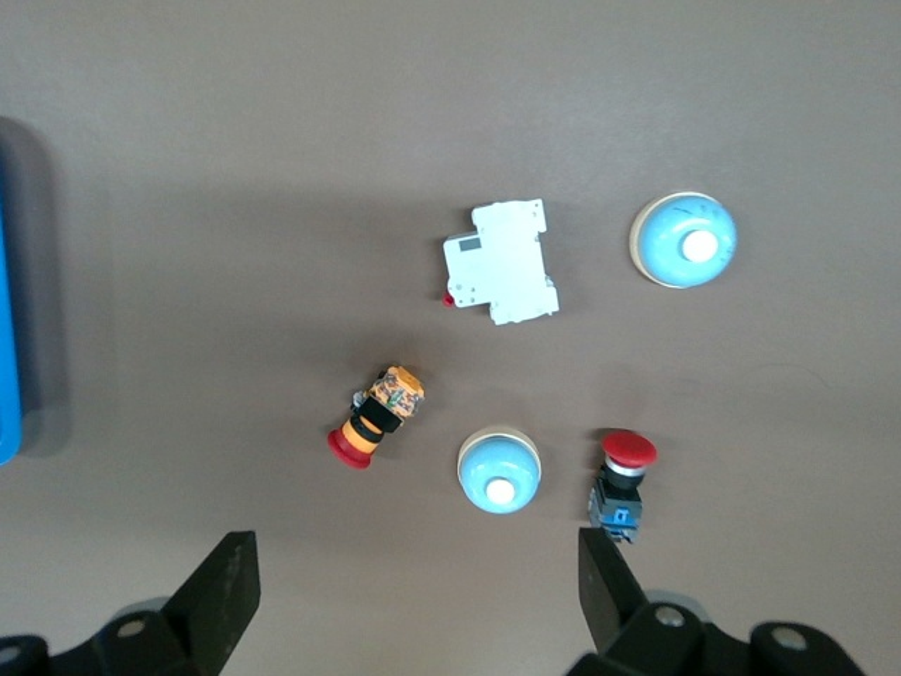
**How far laterally do the gripper fingers have to travel to be aligned with the red push-button at (622, 485) in metres? No need to be exact. Just the number. Use signs: + is right.**
0.13

**What's the forward offset of the red push-button at (622, 485) from the fingertips along the tool axis in metres? No need to be exact. Just the number.**
0.22

